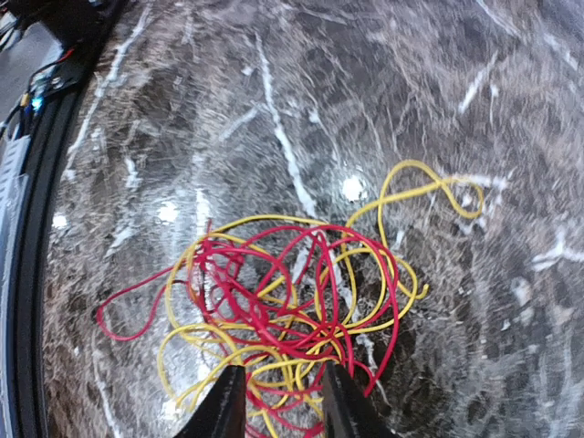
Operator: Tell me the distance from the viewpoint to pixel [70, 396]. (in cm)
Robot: The camera is separated from pixel [70, 396] by 16cm.
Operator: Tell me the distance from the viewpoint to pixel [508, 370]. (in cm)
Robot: The camera is separated from pixel [508, 370] by 13cm.
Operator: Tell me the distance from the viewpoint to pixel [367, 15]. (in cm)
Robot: The camera is separated from pixel [367, 15] by 22cm.
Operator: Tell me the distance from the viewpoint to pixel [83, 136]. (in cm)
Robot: The camera is separated from pixel [83, 136] by 23cm.
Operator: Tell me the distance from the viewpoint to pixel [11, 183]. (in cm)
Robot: The camera is separated from pixel [11, 183] by 24cm.
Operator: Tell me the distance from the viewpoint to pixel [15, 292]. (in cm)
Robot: The camera is separated from pixel [15, 292] by 20cm.
